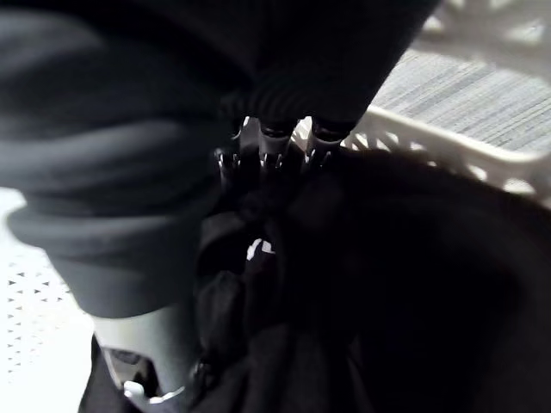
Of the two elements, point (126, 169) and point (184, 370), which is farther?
point (184, 370)

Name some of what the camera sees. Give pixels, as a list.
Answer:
- dark cloth (405,283)

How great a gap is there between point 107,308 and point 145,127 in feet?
0.147

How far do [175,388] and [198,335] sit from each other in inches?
0.64

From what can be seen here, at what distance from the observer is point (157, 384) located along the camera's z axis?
0.077m

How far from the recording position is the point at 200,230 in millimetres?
69

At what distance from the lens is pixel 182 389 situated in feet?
0.263

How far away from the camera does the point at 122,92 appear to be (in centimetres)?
4.3

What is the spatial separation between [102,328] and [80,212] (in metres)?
0.036

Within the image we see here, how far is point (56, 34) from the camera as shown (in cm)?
3.5

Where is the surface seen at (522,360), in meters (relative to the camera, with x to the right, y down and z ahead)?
(0.083, 0.047, 0.084)

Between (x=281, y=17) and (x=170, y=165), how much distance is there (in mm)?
37

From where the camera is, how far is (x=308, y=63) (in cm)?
6.0

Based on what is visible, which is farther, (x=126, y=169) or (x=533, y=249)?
(x=533, y=249)

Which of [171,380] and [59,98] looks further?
[171,380]

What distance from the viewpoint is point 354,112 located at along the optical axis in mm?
83

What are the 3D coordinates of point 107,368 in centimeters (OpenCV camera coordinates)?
(-5.4, 5.0, 8.6)

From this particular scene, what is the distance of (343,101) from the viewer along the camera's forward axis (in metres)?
0.077
